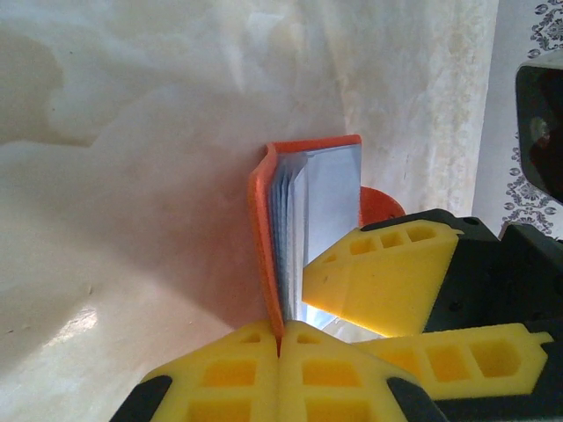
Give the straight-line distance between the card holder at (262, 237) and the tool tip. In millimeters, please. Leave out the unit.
33
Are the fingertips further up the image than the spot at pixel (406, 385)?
yes
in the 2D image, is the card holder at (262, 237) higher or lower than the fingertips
higher
